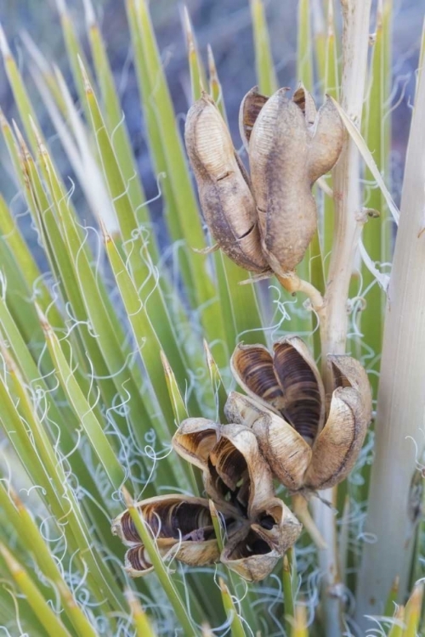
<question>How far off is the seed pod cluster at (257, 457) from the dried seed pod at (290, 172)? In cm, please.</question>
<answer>Close to 7.9cm.</answer>
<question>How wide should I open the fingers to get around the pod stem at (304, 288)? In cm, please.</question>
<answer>It measures about 0.5cm.</answer>
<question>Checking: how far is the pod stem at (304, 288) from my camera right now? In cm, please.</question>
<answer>29.9cm, roughly.</answer>
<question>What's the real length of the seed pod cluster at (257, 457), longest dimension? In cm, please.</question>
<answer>It measures roughly 8.7cm.</answer>
